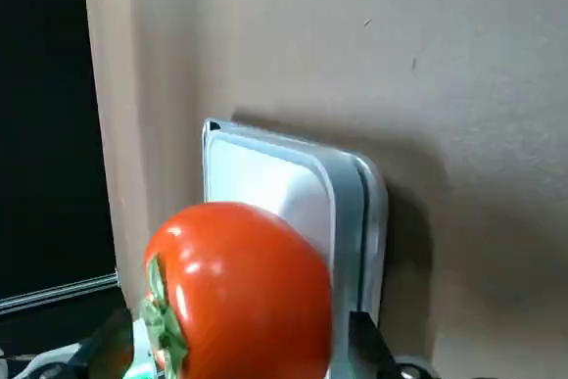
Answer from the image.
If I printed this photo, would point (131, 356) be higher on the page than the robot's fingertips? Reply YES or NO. NO
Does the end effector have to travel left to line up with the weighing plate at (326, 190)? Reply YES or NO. NO
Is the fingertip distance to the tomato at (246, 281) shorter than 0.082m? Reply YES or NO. YES
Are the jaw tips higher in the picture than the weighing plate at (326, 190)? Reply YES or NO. NO
